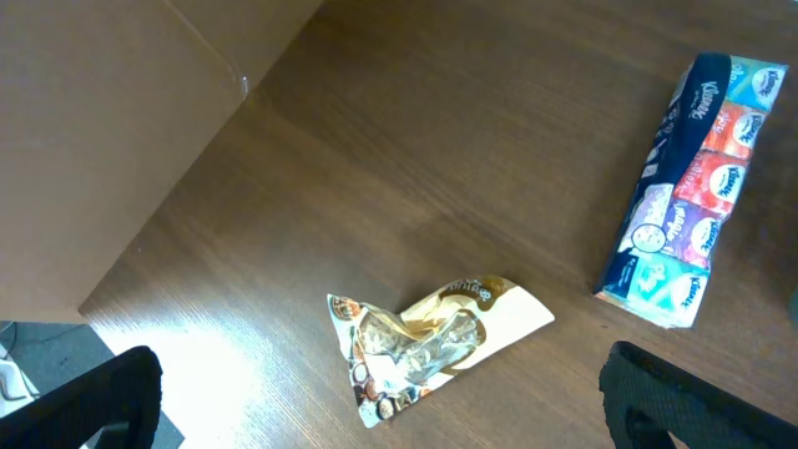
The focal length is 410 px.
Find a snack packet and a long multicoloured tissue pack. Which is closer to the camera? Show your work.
Snack packet: pixel (408, 349), depth ≈ 39.2 cm
Long multicoloured tissue pack: pixel (655, 278), depth ≈ 35.0 cm
Compare the depths: 35.0 < 39.2
Closer: long multicoloured tissue pack
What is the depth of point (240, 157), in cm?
56.4
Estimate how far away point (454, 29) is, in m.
0.546
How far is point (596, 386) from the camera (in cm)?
38.7
